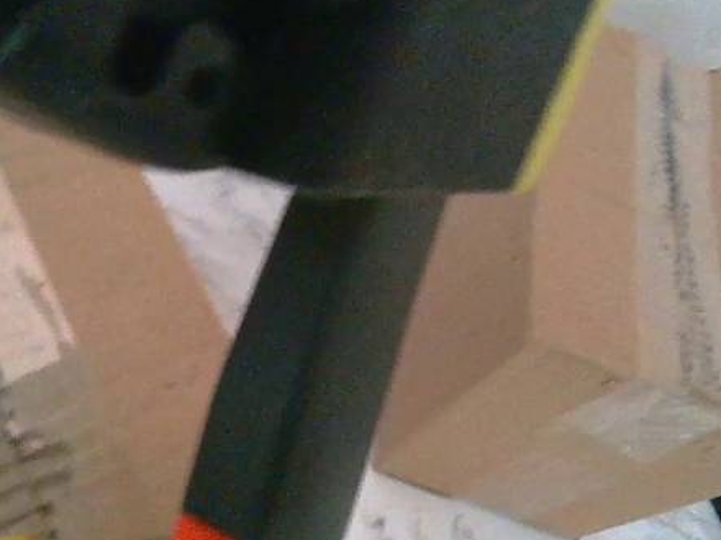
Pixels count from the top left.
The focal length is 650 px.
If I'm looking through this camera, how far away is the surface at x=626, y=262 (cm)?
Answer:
Maybe 27.7cm.
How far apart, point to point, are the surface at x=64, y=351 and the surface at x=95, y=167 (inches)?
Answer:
2.7in
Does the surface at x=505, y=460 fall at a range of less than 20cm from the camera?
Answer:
Nope.
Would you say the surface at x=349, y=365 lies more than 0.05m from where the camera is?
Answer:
Yep.
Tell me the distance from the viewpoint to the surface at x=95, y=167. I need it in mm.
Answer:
That's 210mm.
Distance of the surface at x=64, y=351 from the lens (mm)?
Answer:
171mm, roughly.
